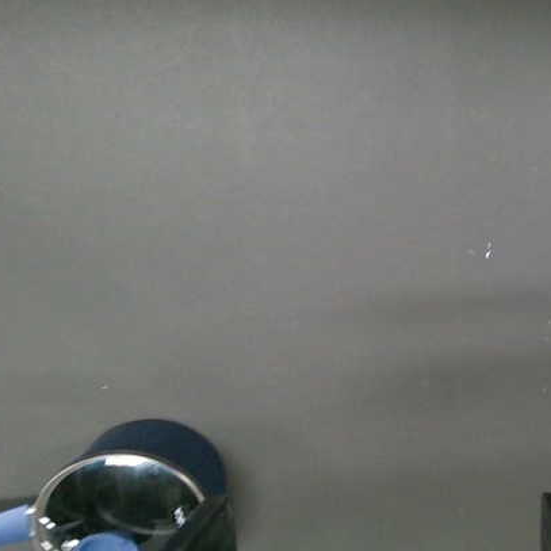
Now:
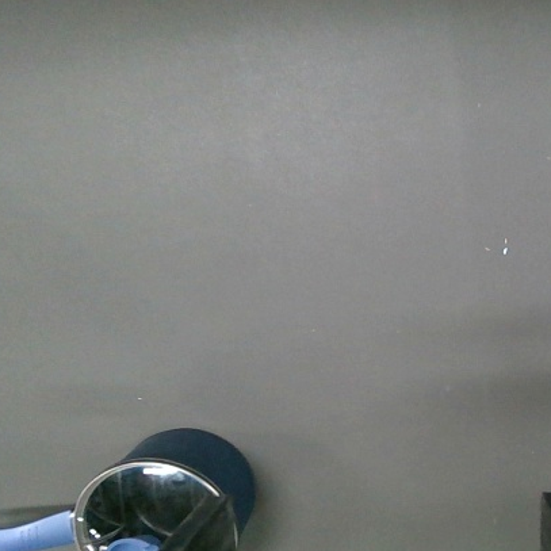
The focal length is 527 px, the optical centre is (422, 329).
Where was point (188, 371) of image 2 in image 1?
[160, 360]
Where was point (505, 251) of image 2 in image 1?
[488, 254]
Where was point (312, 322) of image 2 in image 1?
[293, 315]
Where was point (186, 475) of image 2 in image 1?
[161, 468]
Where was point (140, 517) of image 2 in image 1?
[101, 511]
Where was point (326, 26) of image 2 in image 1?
[328, 18]
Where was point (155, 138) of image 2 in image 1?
[136, 116]
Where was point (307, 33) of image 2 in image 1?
[308, 23]
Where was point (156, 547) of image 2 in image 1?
[132, 544]
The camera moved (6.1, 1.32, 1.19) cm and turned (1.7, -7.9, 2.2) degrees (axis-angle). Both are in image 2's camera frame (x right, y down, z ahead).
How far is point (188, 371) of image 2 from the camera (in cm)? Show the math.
Match in image 1: (160, 360)
Lens distortion: small
Corrected for the turn = (160, 360) rotated by (-1.7, 7.9, -2.2) degrees = (246, 382)
Disparity in x = 246 - 188 = 58 px
Pixels from centre = 246 - 422 = -176 px
Depth = (focal length * move right - pixels from centre * move ahead) / disparity = (527 * 6.1 - (-176) * 1.19) / 58 = (3214.7 - (-209.44)) / 58 = 3424.14 / 58 = 59.0 cm
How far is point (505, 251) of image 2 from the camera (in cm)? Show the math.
Match in image 1: (488, 254)
Lens distortion: small
Corrected for the turn = (488, 254) rotated by (-1.7, 7.9, -2.2) degrees = (560, 264)
Disparity in x = 560 - 505 = 55 px
Pixels from centre = 560 - 422 = 138 px
Depth = (focal length * move right - pixels from centre * move ahead) / disparity = (527 * 6.1 - 138 * 1.19) / 55 = (3214.7 - 164.22) / 55 = 3050.48 / 55 = 55.5 cm
